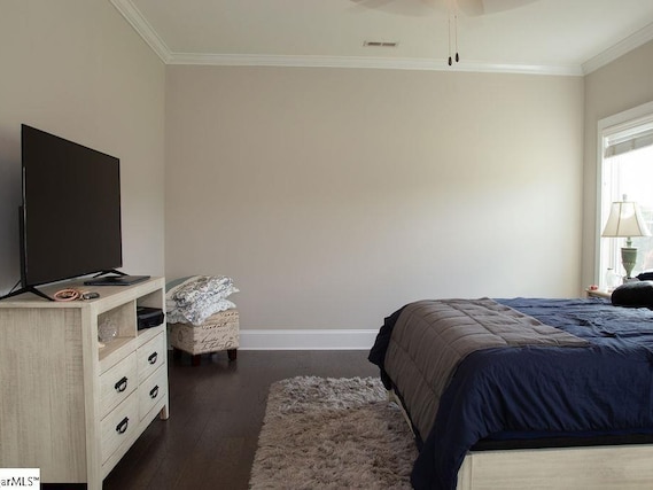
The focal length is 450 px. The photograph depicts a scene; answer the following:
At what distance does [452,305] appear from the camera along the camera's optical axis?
2581 mm

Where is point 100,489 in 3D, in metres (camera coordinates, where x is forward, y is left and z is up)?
(1.87, 0.92, -0.99)

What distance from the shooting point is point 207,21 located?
3514 mm

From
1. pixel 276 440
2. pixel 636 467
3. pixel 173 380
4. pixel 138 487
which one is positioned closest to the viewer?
pixel 636 467

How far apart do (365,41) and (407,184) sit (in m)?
1.32

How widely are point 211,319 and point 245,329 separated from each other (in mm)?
605

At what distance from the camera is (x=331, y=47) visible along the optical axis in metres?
3.99

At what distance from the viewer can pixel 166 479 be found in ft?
6.93

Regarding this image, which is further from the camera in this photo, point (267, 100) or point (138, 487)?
point (267, 100)

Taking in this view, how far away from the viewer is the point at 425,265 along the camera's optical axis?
4.35 meters

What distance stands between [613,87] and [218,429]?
13.8ft

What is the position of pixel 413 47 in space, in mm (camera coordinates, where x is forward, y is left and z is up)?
(3932, -765, 1726)

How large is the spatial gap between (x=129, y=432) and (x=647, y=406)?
2.22 metres

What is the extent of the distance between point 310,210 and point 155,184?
1.39 metres

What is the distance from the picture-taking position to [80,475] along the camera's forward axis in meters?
1.87

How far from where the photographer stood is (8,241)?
6.93 feet

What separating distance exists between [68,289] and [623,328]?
2.46 metres

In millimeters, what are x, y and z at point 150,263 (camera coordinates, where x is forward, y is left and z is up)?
(3898, 1491, -156)

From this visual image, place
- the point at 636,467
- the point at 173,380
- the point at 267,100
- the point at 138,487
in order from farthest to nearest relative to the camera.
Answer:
the point at 267,100 > the point at 173,380 > the point at 138,487 > the point at 636,467

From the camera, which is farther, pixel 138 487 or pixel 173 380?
pixel 173 380

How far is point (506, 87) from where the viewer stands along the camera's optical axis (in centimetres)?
431

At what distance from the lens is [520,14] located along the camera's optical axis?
3.28m

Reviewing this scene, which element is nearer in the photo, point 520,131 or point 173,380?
point 173,380
